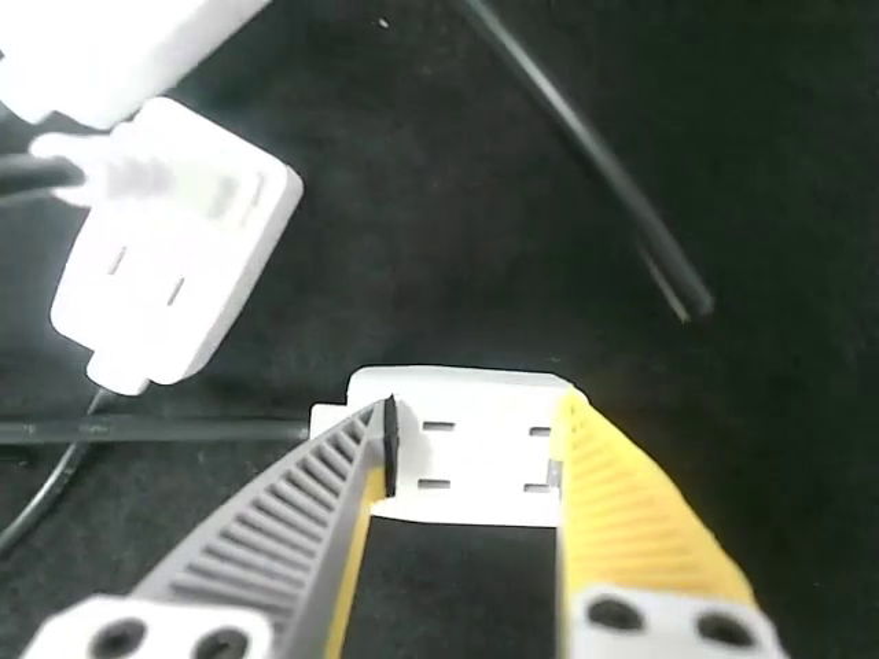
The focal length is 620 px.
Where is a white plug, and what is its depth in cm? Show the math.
Position in the image: (184, 225)
Edge pixels: (75, 339), (198, 117)
Span in the image = √((198 − 75)² + (339 − 117)²) = 254 px
Physical span ≈ 4.7 cm
Distance from the camera = focal length × physical span / span in the image = 620 × 4.7 / 254 = 11.5 cm
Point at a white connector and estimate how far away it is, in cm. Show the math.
Position in the image: (474, 426)
Edge pixels: (433, 522), (442, 367)
Span in the image = √((442 − 433)² + (522 − 367)²) = 155 px
Physical span ≈ 3.3 cm
Distance from the camera = focal length × physical span / span in the image = 620 × 3.3 / 155 = 13.2 cm
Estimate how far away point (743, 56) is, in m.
0.130
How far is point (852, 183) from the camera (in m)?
0.136
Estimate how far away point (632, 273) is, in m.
0.136
